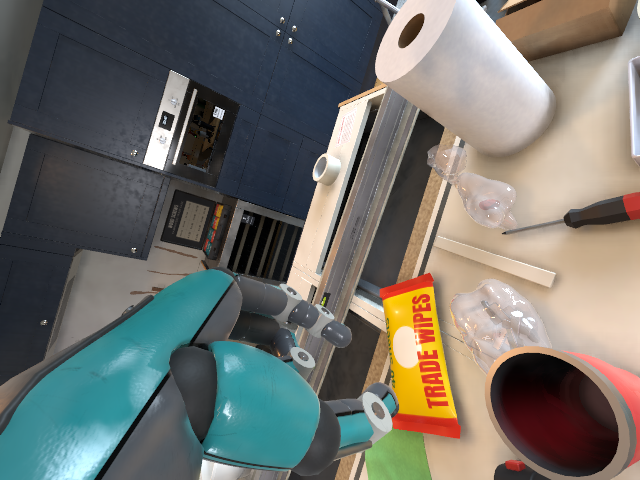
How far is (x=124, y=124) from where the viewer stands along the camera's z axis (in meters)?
1.71

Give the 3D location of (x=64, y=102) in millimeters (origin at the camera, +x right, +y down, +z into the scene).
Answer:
(-1381, -743, 1567)

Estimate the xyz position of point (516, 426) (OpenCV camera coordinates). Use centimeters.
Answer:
(17.7, 16.8, 26.2)

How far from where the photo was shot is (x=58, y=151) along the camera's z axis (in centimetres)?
179.0

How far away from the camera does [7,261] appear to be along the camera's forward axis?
69.39 inches

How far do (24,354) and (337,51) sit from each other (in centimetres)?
304.6

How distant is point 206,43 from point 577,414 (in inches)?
91.26

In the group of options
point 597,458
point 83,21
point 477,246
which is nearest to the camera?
point 597,458

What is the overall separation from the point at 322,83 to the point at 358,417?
251.5 centimetres

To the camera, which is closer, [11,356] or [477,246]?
[477,246]

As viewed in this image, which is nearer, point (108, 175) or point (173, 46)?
point (173, 46)

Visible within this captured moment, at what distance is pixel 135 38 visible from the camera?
165.9 cm

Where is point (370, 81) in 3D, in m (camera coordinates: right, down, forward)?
(0.436, -1.367, 2.500)

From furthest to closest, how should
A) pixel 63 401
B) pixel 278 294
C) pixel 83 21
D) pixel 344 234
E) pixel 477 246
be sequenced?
1. pixel 83 21
2. pixel 344 234
3. pixel 477 246
4. pixel 278 294
5. pixel 63 401

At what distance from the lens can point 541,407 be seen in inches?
11.67

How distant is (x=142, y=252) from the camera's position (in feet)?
6.88

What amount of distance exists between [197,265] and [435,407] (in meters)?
2.49

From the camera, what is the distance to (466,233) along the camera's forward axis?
0.51 m

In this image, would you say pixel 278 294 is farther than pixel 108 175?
No

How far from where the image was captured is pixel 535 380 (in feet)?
0.99

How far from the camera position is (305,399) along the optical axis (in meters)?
0.06

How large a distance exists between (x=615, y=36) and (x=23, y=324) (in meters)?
2.84

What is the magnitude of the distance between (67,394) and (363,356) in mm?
863
